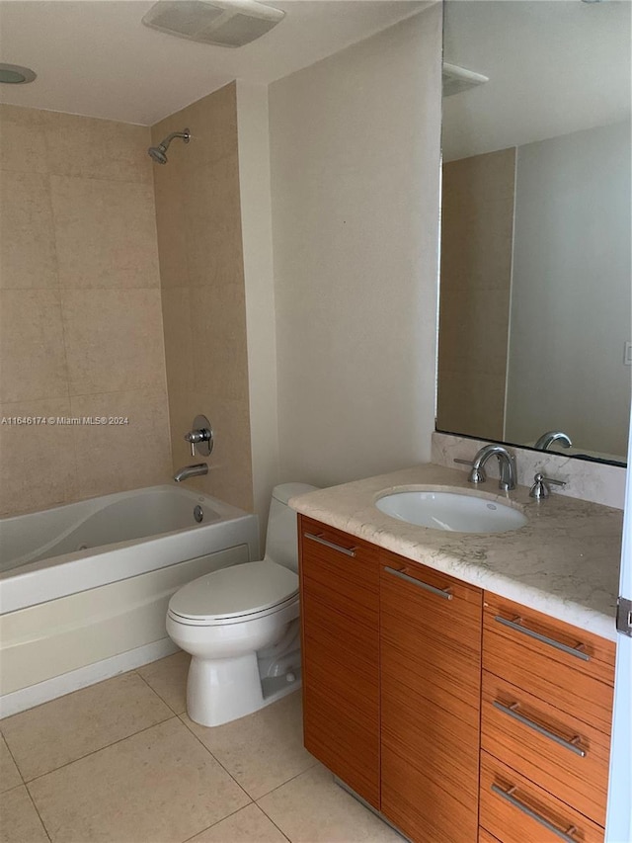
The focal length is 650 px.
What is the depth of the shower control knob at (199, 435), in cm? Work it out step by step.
Edges: (201, 414), (201, 456)
Real size ≈ 20.4 cm
Size in the image = 456 − 414 = 42 px
Distance from the camera = focal length × real size ÷ size in the image = 650 × 20.4 ÷ 42 = 315.7 cm
